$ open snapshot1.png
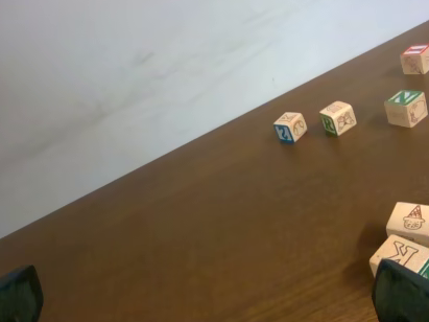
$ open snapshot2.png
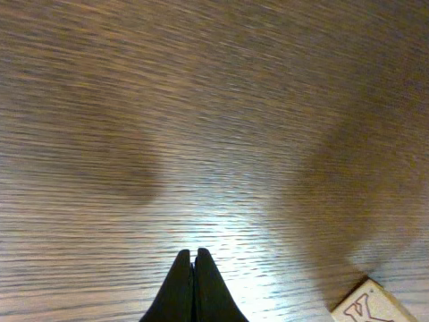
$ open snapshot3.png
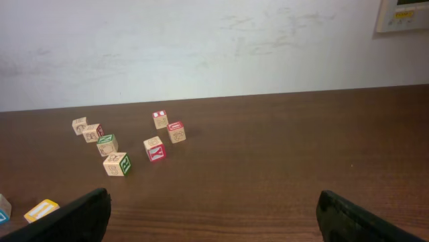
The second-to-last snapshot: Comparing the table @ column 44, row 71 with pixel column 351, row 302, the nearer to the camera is the table @ column 44, row 71.
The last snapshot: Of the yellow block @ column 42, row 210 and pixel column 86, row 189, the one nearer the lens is the yellow block @ column 42, row 210.
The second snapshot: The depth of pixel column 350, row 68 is 118 mm.
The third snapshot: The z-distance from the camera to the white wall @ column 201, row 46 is 567 mm.
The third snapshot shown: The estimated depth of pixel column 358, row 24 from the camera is 514 mm.
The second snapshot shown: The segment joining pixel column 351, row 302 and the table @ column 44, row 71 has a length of 191 mm.
